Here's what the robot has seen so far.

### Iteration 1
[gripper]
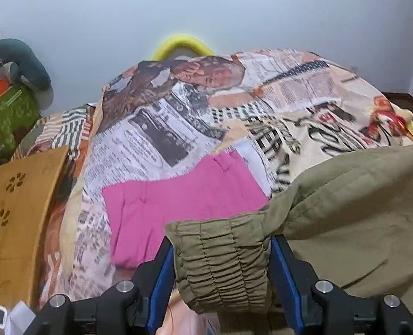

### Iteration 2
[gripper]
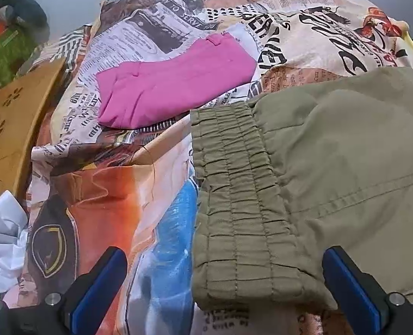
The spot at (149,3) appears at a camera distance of 48.9 centimetres.
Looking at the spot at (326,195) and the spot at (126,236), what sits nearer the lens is the spot at (326,195).
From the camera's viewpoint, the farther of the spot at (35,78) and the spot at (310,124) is the spot at (35,78).
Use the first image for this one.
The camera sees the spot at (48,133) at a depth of 72.4 centimetres.
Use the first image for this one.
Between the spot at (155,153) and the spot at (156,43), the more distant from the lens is the spot at (156,43).
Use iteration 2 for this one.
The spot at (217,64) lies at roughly 34.3 centimetres from the camera.
